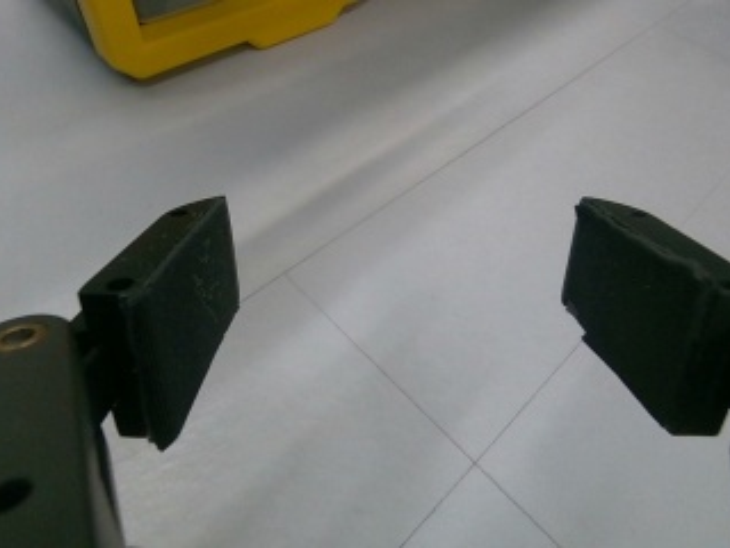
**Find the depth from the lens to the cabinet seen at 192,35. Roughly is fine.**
Somewhere near 23 cm.

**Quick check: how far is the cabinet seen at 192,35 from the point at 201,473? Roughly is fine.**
20 cm or so.

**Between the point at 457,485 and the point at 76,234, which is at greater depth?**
The point at 76,234 is the more distant one.

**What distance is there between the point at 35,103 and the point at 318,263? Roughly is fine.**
approx 16 cm

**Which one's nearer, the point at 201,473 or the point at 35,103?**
The point at 201,473 is in front.

